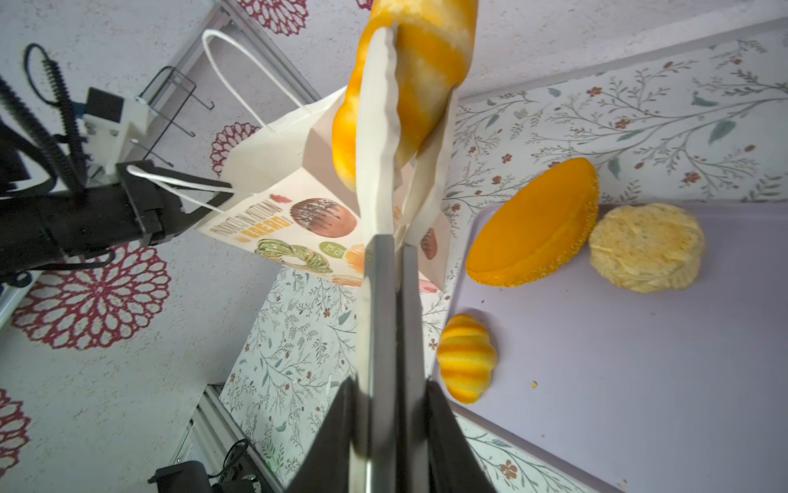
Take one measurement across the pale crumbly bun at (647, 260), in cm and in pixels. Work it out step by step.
Physical span ≈ 7.9 cm
Opposite edges: (644, 205), (650, 293)
Apparent span = √((650 − 644)² + (293 − 205)²) = 88 px
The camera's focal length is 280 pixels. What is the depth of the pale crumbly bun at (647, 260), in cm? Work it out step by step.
Depth = focal length × physical span / apparent span = 280 × 7.9 / 88 = 25.1 cm
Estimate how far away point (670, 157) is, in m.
0.32
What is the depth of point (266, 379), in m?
0.55
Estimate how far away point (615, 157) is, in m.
0.35
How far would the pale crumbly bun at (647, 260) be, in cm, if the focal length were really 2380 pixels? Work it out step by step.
Depth = focal length × physical span / apparent span = 2380 × 7.9 / 88 = 213.7 cm
